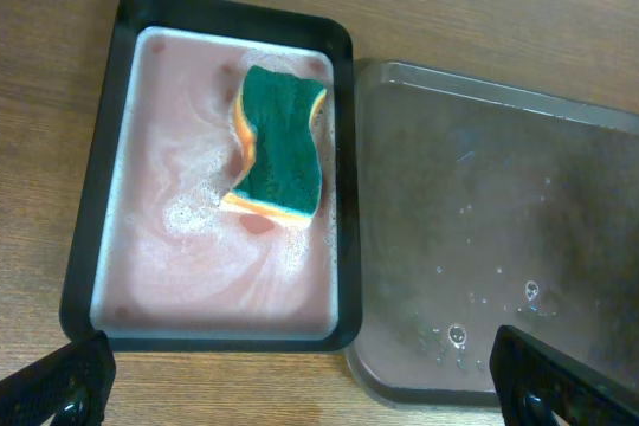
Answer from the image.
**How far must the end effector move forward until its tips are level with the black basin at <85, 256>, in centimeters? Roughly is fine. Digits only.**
14

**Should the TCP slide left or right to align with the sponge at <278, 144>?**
left

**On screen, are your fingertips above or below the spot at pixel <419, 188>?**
below

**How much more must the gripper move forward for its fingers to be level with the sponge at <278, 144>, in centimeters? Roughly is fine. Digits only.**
21

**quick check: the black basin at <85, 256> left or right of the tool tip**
left

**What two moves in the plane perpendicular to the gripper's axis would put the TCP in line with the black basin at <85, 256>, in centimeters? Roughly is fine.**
14 left, then 6 down

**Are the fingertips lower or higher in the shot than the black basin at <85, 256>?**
lower

